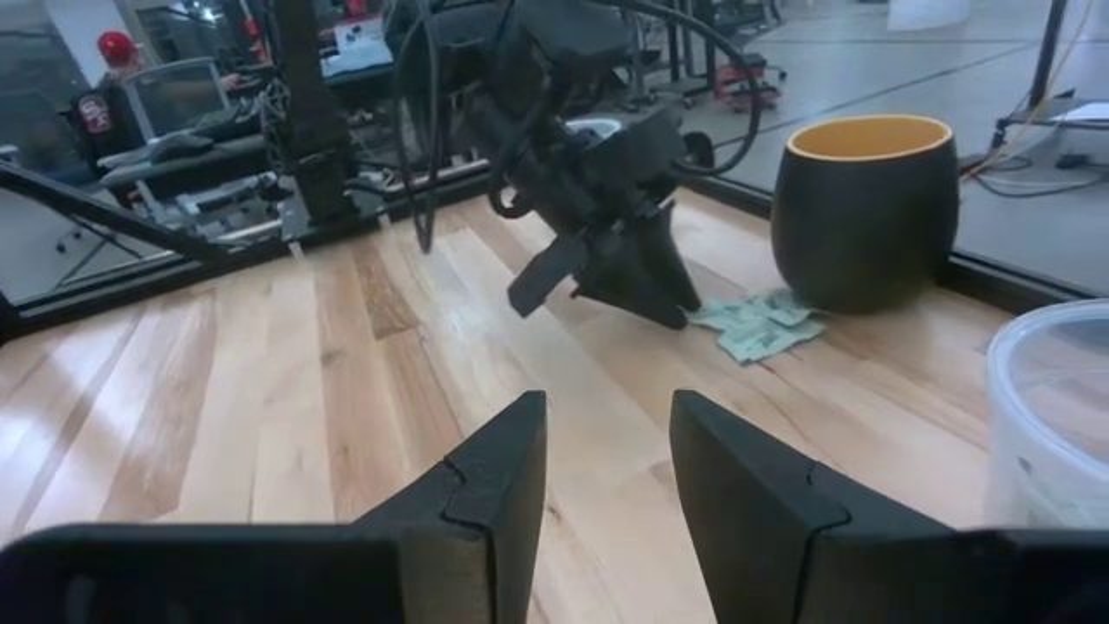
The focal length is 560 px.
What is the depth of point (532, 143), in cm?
35.0
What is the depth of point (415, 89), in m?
0.371
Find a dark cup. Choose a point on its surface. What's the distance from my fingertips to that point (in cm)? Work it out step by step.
Where the fingertips would meet: pixel (610, 410), depth ≈ 10.9 cm
Dark cup: pixel (863, 215), depth ≈ 31.2 cm
Ahead = object depth - fingertip depth = 31.2 - 10.9 = 20.3 cm
Right of the fingertips ≈ 16.1 cm
Down from the fingertips ≈ -7.4 cm
Straight-line distance = √(ahead² + right² + down²) = √(20.3² + 16.1² + (-7.4)²) = 26.9 cm
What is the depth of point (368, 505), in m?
0.300
